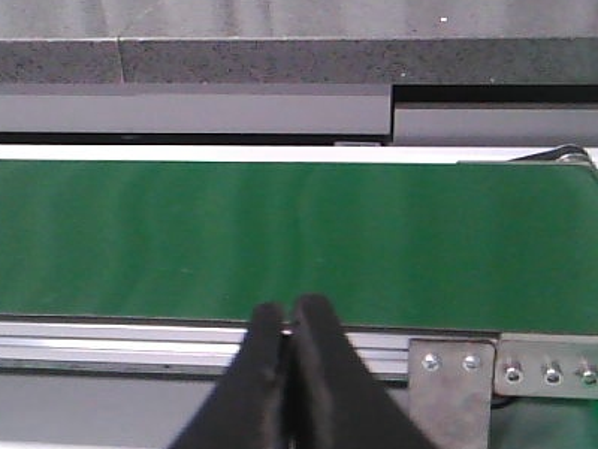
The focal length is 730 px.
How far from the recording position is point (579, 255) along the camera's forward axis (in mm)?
337

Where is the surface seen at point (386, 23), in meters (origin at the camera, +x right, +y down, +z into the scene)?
(0.073, -0.167, 0.598)

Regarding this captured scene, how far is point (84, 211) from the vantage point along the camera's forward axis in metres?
0.391

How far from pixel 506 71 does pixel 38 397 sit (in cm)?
40.1

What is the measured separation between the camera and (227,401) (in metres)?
0.086

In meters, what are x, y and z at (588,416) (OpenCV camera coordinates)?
(0.131, 0.086, 0.345)

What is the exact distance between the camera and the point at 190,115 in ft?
2.057

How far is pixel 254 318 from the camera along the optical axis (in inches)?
4.15

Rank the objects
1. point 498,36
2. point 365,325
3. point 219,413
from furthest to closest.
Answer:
point 498,36 → point 365,325 → point 219,413

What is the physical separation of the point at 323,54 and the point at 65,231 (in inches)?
10.95

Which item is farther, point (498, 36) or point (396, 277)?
point (498, 36)

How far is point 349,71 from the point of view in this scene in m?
0.578

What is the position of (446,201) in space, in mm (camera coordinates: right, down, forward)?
(77, -12, 383)

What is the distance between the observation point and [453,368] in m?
0.297

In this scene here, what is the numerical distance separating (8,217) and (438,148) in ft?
1.168

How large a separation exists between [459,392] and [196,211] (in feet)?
0.535

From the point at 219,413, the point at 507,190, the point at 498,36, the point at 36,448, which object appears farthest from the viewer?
the point at 498,36

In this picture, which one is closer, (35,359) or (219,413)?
(219,413)

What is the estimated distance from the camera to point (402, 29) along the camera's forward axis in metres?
0.582

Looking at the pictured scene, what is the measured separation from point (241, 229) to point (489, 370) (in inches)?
5.46

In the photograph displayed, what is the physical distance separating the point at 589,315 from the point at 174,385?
20.2 cm

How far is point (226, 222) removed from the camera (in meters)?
0.376

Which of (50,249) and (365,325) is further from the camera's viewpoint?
(50,249)
